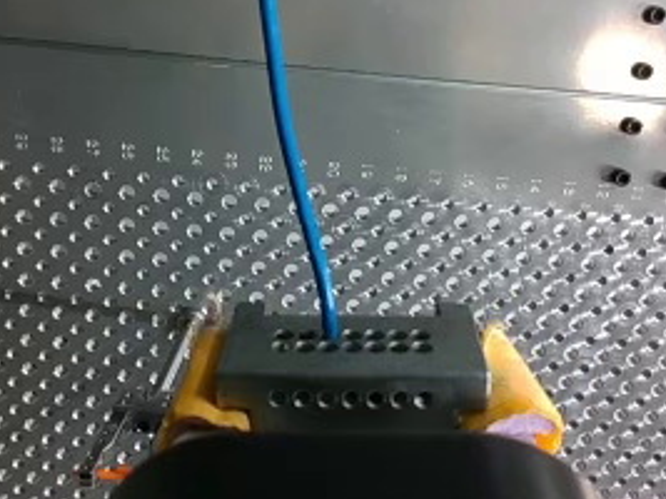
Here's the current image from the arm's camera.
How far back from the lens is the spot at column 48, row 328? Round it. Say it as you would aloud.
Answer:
Forty-seven centimetres
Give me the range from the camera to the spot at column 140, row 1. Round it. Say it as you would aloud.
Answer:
Forty-one centimetres
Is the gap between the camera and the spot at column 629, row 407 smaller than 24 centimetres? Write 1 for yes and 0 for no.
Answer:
0
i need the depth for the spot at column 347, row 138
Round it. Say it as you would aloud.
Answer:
Forty-three centimetres
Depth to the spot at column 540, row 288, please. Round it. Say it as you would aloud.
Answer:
Forty-six centimetres
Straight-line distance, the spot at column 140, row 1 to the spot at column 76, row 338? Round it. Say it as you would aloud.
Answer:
Twenty-one centimetres
